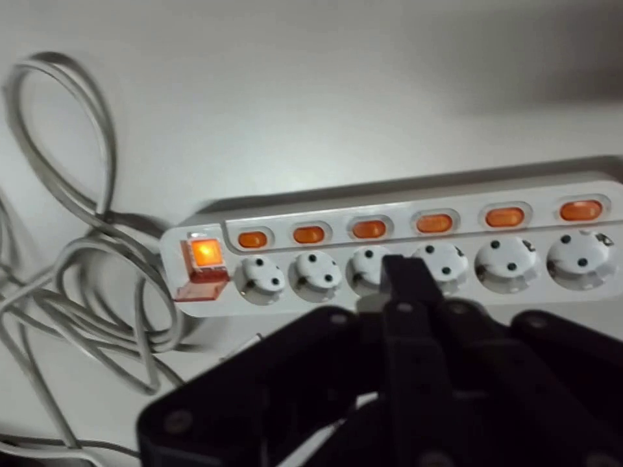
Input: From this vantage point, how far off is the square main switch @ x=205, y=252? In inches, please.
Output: Around 14.0 inches
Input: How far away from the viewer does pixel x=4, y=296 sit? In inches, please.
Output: Around 18.4 inches
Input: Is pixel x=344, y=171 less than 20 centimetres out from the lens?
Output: No
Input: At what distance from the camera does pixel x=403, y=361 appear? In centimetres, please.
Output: Around 9.7 centimetres
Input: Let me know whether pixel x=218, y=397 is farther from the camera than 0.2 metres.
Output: No
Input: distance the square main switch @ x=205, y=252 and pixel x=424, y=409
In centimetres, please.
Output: Around 29.1 centimetres
